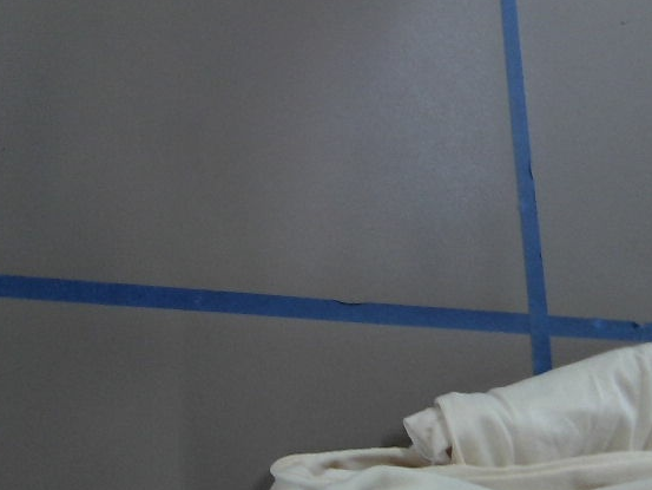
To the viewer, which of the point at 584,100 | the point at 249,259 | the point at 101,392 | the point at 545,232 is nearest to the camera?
the point at 101,392

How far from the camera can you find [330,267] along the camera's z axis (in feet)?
0.88

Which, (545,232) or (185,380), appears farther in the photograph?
(545,232)

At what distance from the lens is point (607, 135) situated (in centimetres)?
31.3

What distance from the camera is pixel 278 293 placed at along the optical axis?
0.26m

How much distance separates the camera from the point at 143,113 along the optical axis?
274 millimetres

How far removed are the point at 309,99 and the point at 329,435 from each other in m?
0.17

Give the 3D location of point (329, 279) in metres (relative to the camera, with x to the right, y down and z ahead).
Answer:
(0.002, 0.017, 0.265)

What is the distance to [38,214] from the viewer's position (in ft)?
0.82

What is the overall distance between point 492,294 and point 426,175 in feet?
0.23

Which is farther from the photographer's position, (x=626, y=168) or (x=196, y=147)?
(x=626, y=168)

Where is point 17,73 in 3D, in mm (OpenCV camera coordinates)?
(-155, -86, 269)

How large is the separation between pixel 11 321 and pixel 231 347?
9.7 centimetres

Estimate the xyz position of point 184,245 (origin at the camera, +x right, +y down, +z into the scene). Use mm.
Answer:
(-67, 0, 259)

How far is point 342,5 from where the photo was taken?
1.017ft

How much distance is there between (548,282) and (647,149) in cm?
10.5

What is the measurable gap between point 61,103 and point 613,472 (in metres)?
0.30

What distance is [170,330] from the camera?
24.7 centimetres

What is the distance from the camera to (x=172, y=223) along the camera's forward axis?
26.1 centimetres

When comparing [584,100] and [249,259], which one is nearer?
[249,259]

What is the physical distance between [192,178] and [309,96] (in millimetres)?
77

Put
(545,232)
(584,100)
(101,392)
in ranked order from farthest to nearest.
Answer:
(584,100) > (545,232) > (101,392)

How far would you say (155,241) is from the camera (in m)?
0.26
